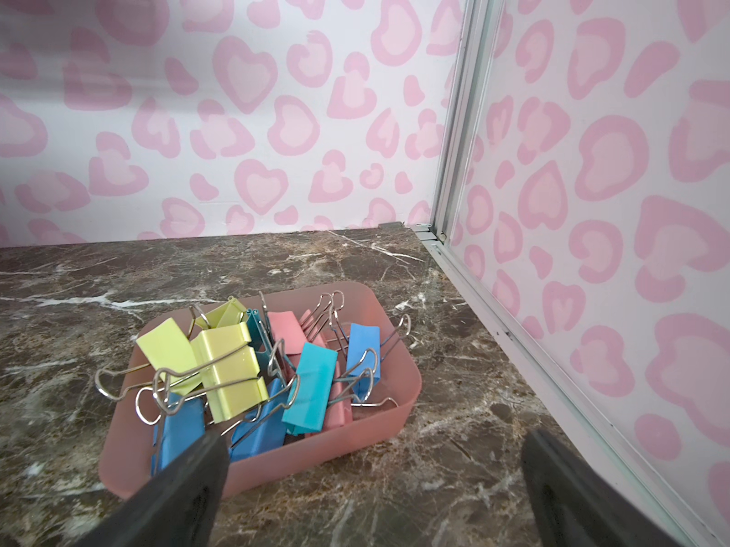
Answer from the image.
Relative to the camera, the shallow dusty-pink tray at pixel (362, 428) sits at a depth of 18.6 cm.
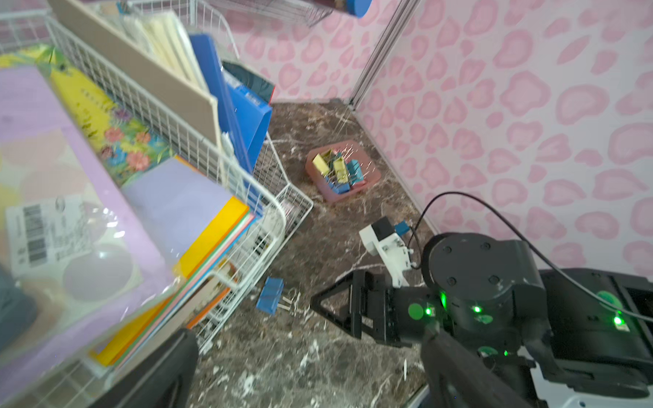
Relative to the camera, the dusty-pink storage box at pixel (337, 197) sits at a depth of 56.7 cm.
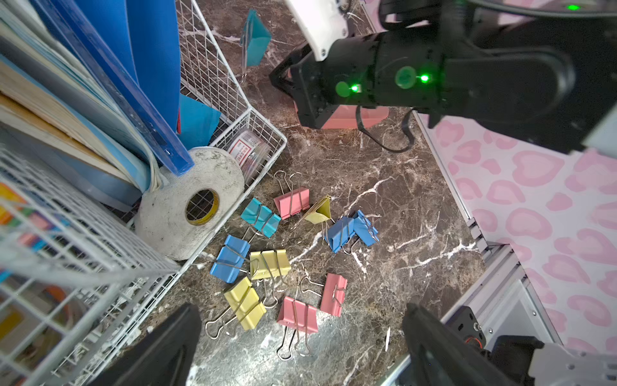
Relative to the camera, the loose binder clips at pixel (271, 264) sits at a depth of 29.6 cm.
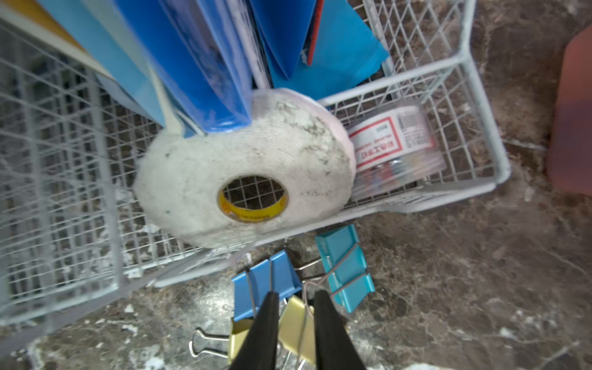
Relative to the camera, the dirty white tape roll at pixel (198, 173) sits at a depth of 10.6 cm.
